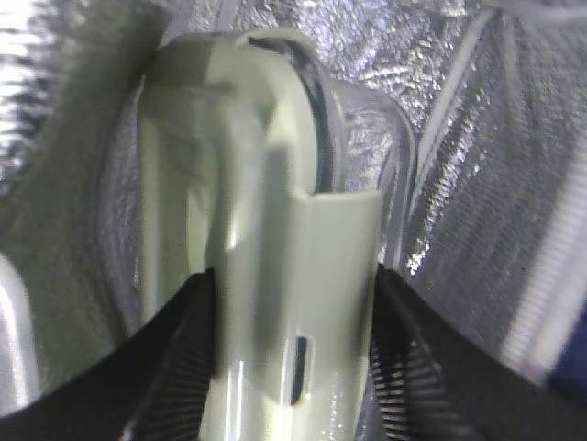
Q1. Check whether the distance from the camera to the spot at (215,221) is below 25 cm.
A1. Yes.

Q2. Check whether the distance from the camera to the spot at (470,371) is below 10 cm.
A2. Yes.

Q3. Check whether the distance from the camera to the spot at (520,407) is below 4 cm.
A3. No.

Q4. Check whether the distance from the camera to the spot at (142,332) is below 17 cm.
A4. Yes.

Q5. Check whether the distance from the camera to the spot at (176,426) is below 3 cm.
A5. No.

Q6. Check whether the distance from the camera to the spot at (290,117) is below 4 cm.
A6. No.

